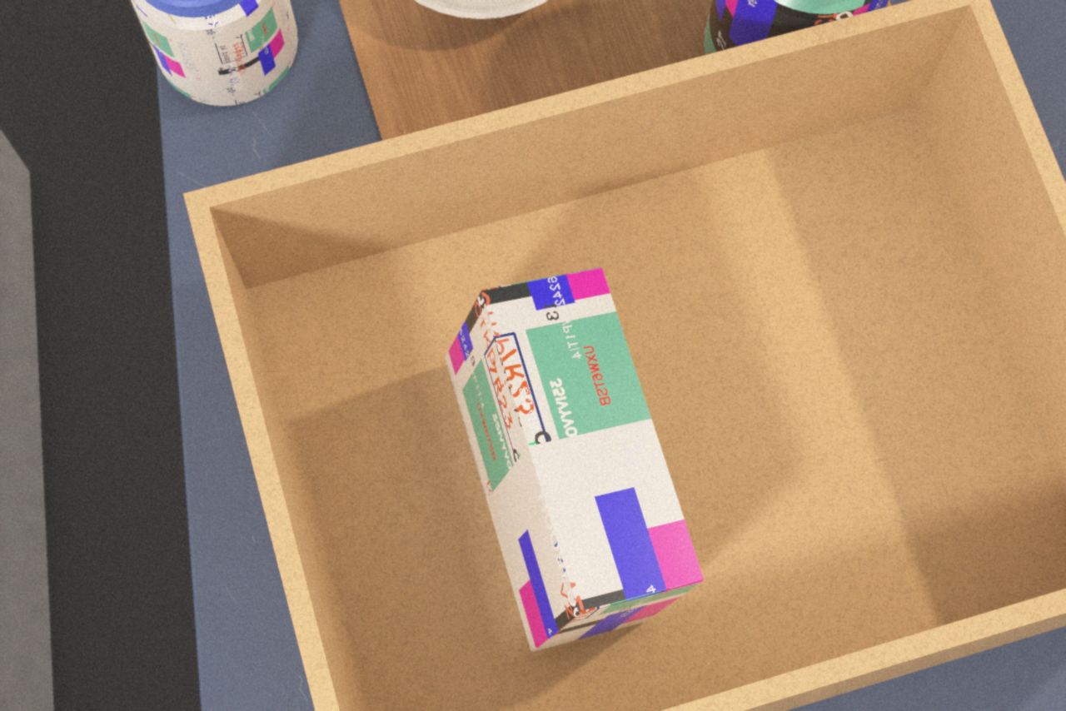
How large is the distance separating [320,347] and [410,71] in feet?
0.548

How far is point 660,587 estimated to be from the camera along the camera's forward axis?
777 millimetres

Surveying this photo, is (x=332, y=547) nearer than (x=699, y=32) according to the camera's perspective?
Yes

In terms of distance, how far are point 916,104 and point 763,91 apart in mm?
125

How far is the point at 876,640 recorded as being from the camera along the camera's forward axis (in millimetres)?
864

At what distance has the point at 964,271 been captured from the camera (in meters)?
0.922

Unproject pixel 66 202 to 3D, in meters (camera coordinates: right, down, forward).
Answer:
(-0.451, -0.148, 1.660)

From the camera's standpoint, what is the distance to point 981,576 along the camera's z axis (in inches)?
34.42

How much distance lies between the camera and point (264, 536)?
2.884 feet

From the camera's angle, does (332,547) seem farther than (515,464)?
Yes

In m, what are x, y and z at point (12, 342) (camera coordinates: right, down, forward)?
(-0.462, -0.011, 1.528)

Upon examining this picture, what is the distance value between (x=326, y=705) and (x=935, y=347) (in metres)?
0.380

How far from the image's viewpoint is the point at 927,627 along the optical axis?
86.6 cm

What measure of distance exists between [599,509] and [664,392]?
5.27 inches

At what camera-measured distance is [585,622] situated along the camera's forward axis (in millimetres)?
799

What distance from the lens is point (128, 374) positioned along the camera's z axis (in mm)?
1610

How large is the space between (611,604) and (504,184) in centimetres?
23.4

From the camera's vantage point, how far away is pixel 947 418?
2.948 ft

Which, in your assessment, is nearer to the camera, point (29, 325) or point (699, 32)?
point (699, 32)

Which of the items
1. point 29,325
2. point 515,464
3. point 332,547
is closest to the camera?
point 515,464

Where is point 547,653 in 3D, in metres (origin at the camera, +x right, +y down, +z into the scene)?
(0.007, 0.149, 0.860)

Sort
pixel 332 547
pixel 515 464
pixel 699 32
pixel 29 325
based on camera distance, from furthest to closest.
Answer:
pixel 29 325, pixel 699 32, pixel 332 547, pixel 515 464

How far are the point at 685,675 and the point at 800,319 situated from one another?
199mm
